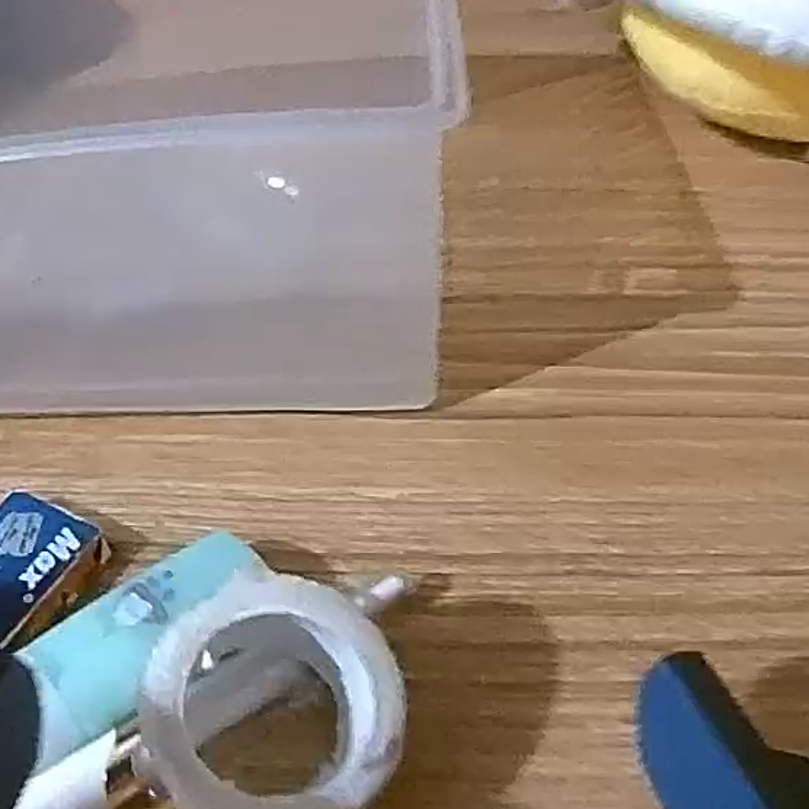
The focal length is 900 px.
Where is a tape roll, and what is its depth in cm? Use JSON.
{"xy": [306, 620], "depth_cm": 12.6}
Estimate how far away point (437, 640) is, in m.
0.16
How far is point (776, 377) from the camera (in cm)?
19.6
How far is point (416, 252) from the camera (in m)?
0.17
